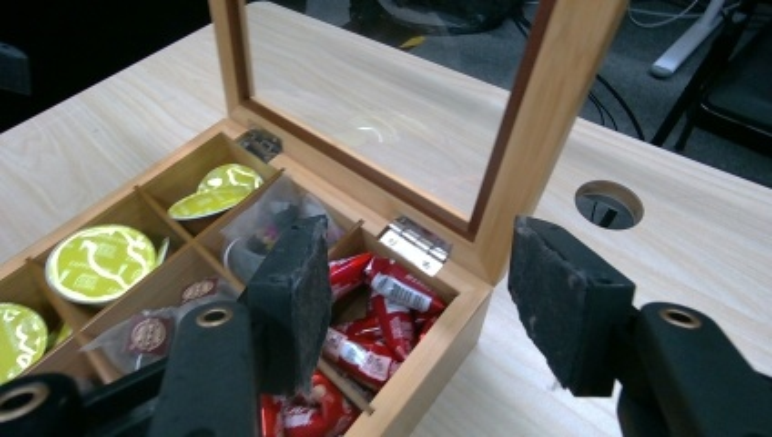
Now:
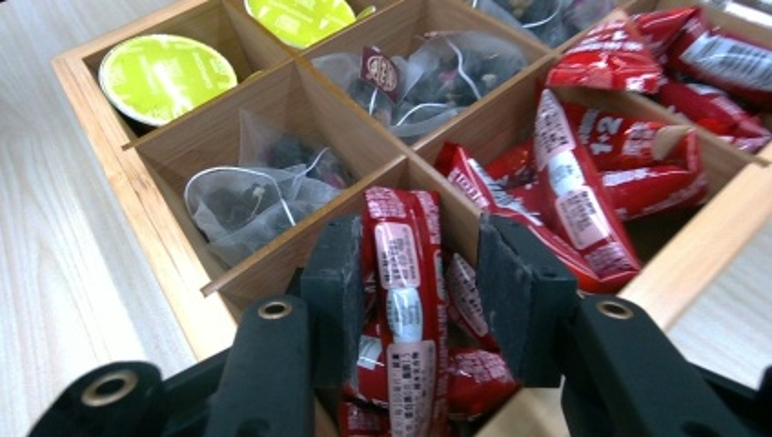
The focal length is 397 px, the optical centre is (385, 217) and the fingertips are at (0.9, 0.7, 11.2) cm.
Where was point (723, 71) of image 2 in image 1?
[394, 299]
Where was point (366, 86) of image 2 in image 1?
[133, 354]
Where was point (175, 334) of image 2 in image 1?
out of view
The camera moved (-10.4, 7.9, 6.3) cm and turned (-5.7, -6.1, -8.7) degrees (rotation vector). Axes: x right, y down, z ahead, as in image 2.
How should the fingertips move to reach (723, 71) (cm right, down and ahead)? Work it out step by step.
Same point in image 1: (394, 299)
Lens distortion: small
Without the rotation = (394, 299) rotated by (5.7, 6.1, 8.7) degrees = (426, 263)
Shift in x = 426 - 723 = -297 px
Pixels from centre = 426 - 385 = 41 px
Depth = (focal length × move right - pixels from centre × move ahead) / shift = (397 × (-10.4) - 41 × 6.3) / (-297) = (-4128.8 - 258.3) / (-297) = -4387.1 / (-297) = 14.8 cm
Right of the camera = (x - centre x) × depth / focal length = (723 - 385) × 14.8 / 397 = 12.6 cm
Down from the camera = (y - centre y) × depth / focal length = (71 - 217) × 14.8 / 397 = -5.4 cm
Offset = (right, down, depth) - fingertips = (12.6, -5.4, 14.8) - (0.9, 0.7, 11.2) = (11.7, -6.1, 3.6) cm
Between the fingers? no
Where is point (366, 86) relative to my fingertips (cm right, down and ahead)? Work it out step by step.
Same point in image 1: (133, 354)
Lens distortion: small
Without the rotation = (133, 354) rotated by (5.7, 6.1, 8.7) degrees = (180, 272)
Shift in x = 180 - 366 = -186 px
Pixels from centre = 180 - 385 = -205 px
Depth = (focal length × move right - pixels from centre × move ahead) / shift = (397 × (-10.4) - (-205) × 6.3) / (-186) = (-4128.8 - (-1291.5)) / (-186) = -2837.3 / (-186) = 15.3 cm
Right of the camera = (x - centre x) × depth / focal length = (366 - 385) × 15.3 / 397 = -0.7 cm
Down from the camera = (y - centre y) × depth / focal length = (86 - 217) × 15.3 / 397 = -5.0 cm
Offset = (right, down, depth) - fingertips = (-0.7, -5.0, 15.3) - (0.9, 0.7, 11.2) = (-1.6, -5.7, 4.1) cm
Between the fingers? no
